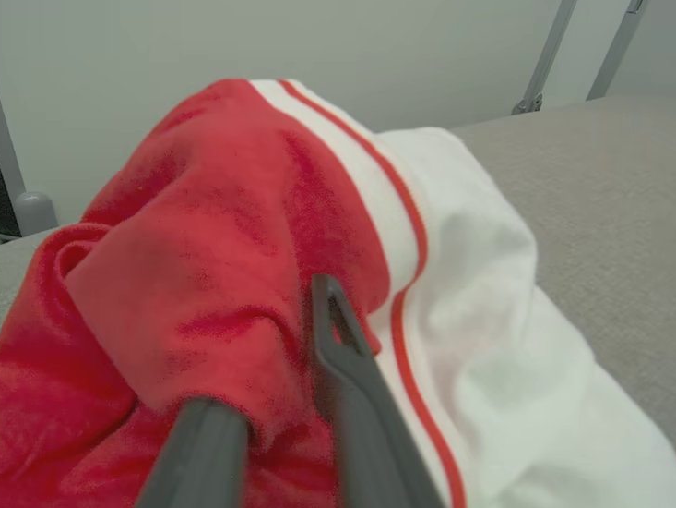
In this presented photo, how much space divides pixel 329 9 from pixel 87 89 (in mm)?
317

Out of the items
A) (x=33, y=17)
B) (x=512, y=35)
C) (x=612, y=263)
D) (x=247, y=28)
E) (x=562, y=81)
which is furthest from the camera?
(x=562, y=81)

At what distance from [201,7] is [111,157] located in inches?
7.61

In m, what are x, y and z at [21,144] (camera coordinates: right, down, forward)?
(-0.323, -0.112, 0.427)

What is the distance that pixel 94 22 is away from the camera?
413 mm

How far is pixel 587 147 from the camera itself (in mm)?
452

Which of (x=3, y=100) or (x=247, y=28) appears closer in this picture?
(x=3, y=100)

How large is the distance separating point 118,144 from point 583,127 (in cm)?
51.7

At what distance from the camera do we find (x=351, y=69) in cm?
66.0

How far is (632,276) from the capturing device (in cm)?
26.9

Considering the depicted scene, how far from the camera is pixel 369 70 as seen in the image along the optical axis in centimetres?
68.4

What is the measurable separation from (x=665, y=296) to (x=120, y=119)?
0.508m

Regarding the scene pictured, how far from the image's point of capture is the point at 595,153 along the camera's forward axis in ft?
1.439

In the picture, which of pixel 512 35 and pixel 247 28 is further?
pixel 512 35

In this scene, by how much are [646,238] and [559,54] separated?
82.1 centimetres

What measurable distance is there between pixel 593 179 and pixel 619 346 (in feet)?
0.671

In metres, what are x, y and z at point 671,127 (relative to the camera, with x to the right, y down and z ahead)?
(0.377, -0.144, 0.537)

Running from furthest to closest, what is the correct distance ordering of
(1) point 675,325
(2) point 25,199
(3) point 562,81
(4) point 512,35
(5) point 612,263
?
(3) point 562,81
(4) point 512,35
(2) point 25,199
(5) point 612,263
(1) point 675,325

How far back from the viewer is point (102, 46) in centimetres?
43.0

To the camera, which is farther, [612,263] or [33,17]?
[33,17]

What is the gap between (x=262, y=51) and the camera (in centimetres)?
54.9

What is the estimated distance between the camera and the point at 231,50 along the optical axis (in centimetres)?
52.3

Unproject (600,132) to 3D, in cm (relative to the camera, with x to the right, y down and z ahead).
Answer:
(27.4, -12.7, 49.6)
